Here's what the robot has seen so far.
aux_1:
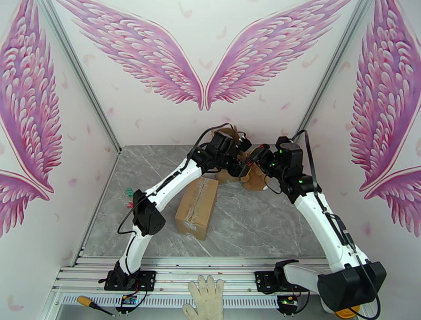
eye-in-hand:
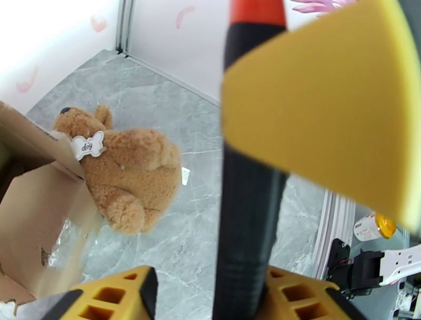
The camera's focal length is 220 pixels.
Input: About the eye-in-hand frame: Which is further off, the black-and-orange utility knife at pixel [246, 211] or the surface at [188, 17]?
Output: the surface at [188, 17]
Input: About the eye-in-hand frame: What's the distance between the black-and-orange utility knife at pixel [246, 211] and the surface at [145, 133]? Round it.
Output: 21cm
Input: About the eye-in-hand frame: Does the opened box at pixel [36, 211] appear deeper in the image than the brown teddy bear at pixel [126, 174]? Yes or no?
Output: no
